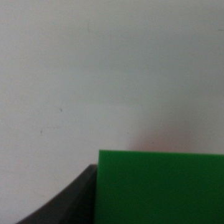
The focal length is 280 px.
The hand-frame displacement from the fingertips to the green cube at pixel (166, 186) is 0.00 m right, 0.01 m up and 0.01 m back.
